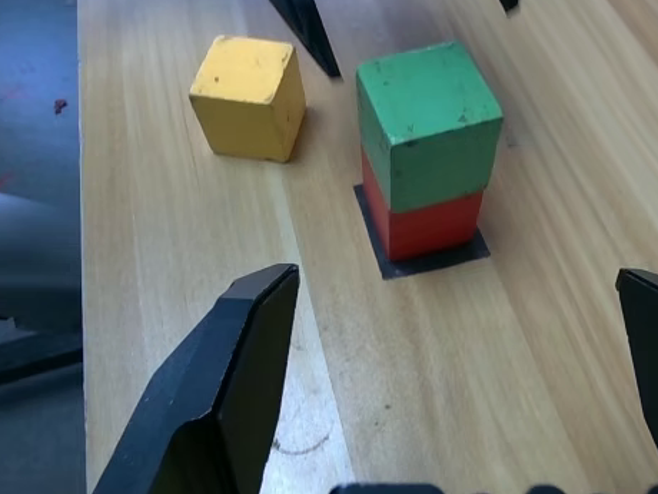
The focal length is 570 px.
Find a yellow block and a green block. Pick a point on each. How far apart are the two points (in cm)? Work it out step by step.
Yellow block: pixel (245, 93), depth ≈ 24.5 cm
Green block: pixel (429, 115), depth ≈ 18.5 cm
Offset across the image ≈ 8.2 cm
Depth offset = 24.5 − 18.5 = 6.0 cm
Straight-line distance = √(offset across the image² + depth offset²) = √(8.2² + 6.0²) = 10.2 cm
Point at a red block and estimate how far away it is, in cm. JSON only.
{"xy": [439, 226], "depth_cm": 23.3}
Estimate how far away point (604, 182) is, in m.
0.275
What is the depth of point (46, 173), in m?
1.170
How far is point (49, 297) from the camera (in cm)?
43.4
